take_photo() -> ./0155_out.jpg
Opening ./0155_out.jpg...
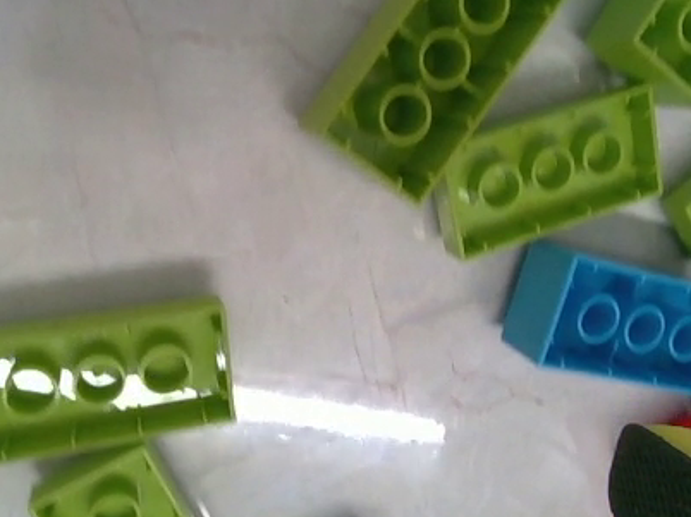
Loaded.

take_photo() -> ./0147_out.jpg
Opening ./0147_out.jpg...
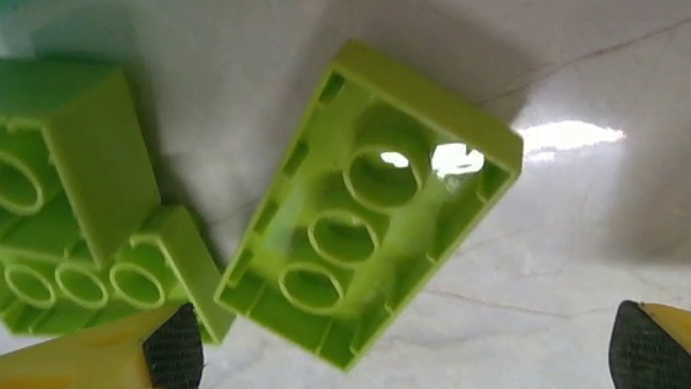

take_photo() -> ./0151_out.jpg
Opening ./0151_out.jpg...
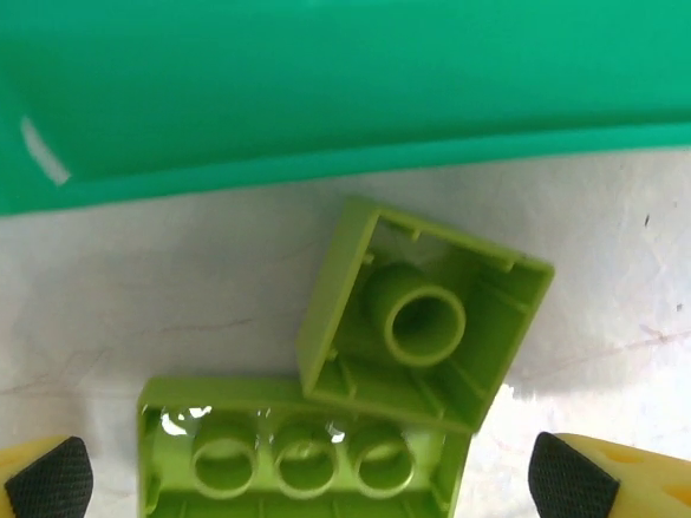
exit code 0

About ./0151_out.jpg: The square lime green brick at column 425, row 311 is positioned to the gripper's right.
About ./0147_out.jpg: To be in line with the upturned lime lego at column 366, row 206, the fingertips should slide 0.6 cm to the left.
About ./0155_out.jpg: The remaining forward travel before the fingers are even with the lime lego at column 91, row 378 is 6.4 cm.
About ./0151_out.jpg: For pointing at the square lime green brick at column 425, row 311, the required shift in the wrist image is up.
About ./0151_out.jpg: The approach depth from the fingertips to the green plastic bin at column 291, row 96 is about 2.0 cm.
